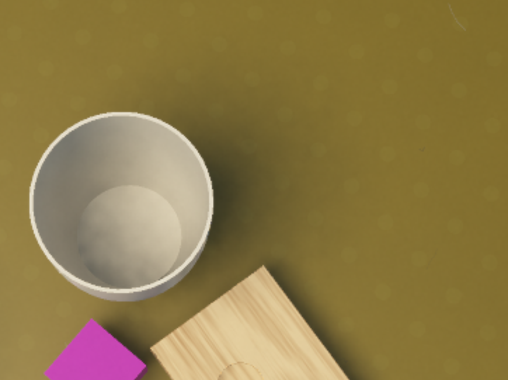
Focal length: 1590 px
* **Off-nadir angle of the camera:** 11 deg
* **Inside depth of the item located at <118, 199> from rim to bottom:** 12.2 centimetres
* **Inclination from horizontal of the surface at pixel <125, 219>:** 0 deg
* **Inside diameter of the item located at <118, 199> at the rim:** 9.5 centimetres
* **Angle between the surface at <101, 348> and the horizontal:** 0 deg
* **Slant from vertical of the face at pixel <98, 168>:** 12 deg
